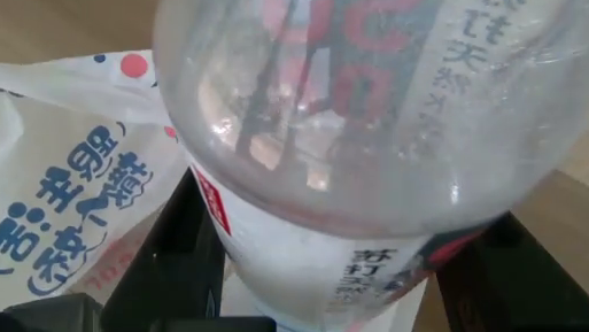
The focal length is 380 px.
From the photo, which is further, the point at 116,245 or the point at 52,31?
the point at 52,31

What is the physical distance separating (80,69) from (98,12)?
1.027ft

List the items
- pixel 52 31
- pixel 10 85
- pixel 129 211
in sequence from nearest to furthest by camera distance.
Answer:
pixel 10 85 < pixel 129 211 < pixel 52 31

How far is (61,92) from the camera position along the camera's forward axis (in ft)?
0.64

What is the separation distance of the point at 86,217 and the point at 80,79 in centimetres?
9.3

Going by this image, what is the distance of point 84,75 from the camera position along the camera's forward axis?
19.7cm

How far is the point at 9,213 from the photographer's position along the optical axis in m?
0.21

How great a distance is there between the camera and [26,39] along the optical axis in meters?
0.40

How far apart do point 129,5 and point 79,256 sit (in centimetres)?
35.7

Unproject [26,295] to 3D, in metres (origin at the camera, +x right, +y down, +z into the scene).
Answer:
(-0.156, 0.075, 0.212)

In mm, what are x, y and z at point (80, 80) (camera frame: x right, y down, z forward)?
(-116, -46, 197)

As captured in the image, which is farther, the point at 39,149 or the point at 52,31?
the point at 52,31

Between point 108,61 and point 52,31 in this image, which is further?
point 52,31

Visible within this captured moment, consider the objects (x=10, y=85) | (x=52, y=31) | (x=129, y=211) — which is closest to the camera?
(x=10, y=85)

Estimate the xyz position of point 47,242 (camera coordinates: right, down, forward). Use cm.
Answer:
(-15.1, 4.7, 22.3)

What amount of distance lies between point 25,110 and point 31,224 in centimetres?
6.8

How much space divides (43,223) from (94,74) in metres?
0.10

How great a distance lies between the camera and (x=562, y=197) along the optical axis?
0.31 metres

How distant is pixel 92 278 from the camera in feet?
0.83

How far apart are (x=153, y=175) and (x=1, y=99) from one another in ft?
0.33

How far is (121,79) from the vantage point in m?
0.20

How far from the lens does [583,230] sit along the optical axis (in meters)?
0.29

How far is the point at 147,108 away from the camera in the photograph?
21.7 centimetres
